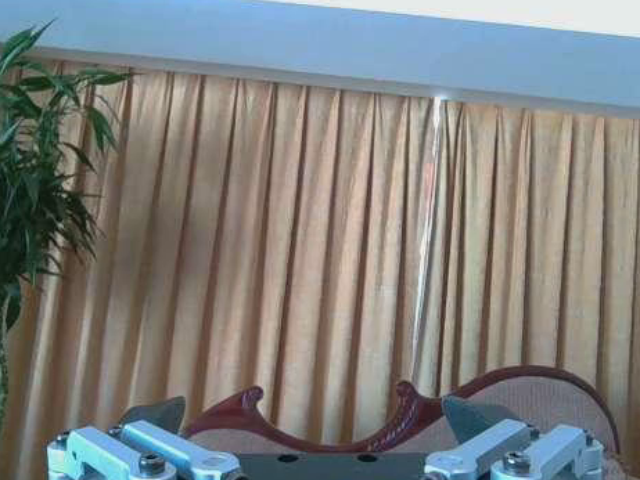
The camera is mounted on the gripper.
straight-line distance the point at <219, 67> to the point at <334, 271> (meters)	1.14
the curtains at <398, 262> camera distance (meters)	2.63
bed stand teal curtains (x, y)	Not in frame.
